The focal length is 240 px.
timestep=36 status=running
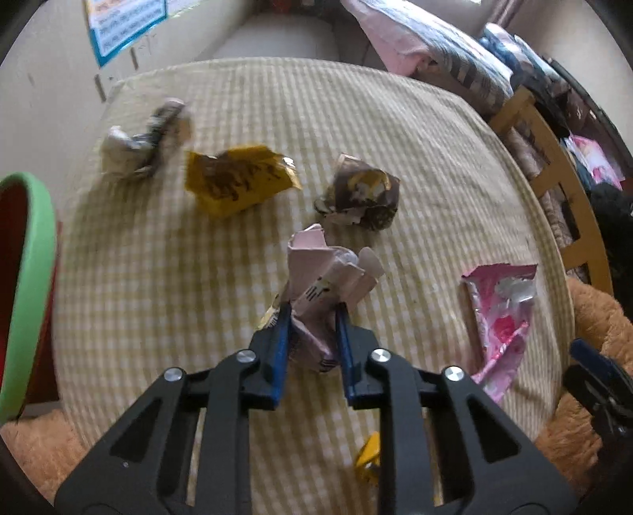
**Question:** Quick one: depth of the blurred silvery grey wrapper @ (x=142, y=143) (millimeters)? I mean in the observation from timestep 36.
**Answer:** 121 mm

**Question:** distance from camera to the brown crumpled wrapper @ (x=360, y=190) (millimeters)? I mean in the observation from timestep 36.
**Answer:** 136 mm

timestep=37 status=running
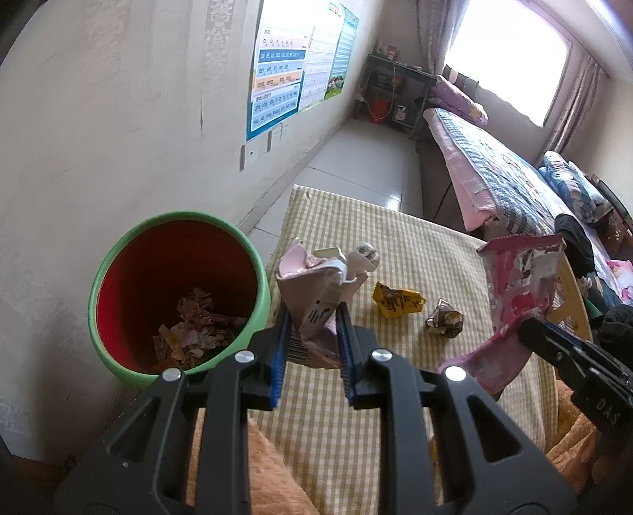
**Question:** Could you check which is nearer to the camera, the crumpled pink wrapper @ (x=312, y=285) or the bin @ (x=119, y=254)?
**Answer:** the crumpled pink wrapper

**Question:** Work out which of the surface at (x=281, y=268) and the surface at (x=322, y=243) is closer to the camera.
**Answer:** the surface at (x=281, y=268)

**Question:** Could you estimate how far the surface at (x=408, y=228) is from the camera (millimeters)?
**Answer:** 436 mm

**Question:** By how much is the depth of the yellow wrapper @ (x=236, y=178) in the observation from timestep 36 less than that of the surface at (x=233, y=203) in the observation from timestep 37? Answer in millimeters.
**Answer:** 623 mm

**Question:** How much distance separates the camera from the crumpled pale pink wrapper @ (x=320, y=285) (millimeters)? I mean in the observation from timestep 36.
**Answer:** 104 mm

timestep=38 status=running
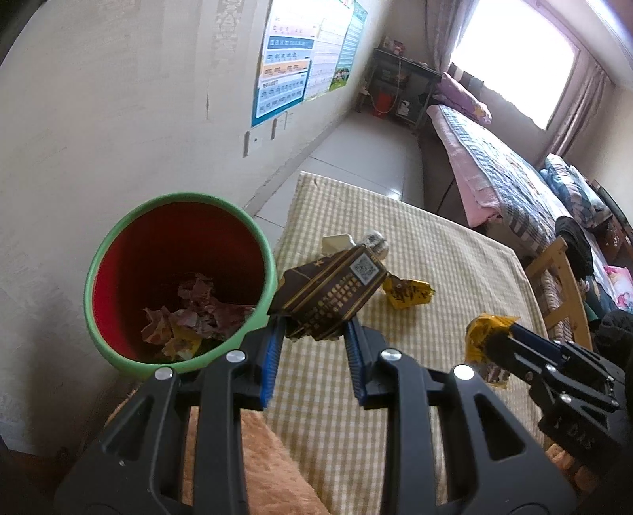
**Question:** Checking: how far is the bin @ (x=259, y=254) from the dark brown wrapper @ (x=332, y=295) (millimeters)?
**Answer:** 199 mm

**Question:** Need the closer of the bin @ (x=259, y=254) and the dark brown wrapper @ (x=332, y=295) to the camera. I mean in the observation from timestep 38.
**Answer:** the dark brown wrapper

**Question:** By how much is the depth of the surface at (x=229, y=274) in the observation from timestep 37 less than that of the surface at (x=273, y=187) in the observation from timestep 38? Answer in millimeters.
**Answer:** 680 mm

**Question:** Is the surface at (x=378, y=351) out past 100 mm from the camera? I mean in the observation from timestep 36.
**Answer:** no

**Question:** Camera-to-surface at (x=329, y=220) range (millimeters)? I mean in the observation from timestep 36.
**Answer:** 162 mm

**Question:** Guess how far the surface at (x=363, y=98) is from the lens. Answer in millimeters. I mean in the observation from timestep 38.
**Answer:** 2054 mm

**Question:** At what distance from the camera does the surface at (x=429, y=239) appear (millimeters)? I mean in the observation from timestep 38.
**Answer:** 407 mm

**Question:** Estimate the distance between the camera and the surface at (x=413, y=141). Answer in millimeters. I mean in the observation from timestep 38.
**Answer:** 2042 mm

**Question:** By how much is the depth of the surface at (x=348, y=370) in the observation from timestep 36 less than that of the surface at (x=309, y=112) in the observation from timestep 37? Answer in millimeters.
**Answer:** 1001 mm

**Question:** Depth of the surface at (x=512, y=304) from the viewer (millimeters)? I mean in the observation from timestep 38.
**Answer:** 357 mm

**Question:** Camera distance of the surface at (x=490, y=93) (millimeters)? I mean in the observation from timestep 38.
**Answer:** 1781 mm

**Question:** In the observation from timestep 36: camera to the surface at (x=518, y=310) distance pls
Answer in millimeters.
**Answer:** 144 mm

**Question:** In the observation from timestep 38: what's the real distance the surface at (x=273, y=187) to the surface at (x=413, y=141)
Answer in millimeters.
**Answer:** 1685 mm

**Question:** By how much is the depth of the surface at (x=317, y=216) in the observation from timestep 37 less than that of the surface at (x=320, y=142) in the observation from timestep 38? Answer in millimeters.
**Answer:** 1043 mm

